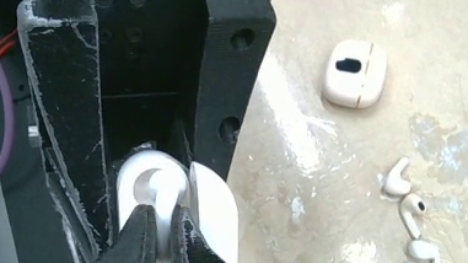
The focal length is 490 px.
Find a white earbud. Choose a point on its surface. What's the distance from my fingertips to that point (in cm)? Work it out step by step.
Where the fingertips would meet: at (164, 217), depth: about 14.9 cm
White earbud: at (396, 184), depth: about 34.6 cm
Ahead = object depth - fingertip depth = 34.6 - 14.9 = 19.7 cm
Right of the fingertips: about 16.4 cm
Down from the fingertips: about 0.1 cm
Straight-line distance = sqrt(ahead^2 + right^2 + down^2) = sqrt(19.7^2 + 16.4^2 + 0.1^2) = 25.6 cm
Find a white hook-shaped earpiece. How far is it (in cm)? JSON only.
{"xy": [420, 250], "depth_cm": 33.4}
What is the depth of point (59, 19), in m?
0.13
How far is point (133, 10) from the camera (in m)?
0.14
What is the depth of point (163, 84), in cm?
17.8
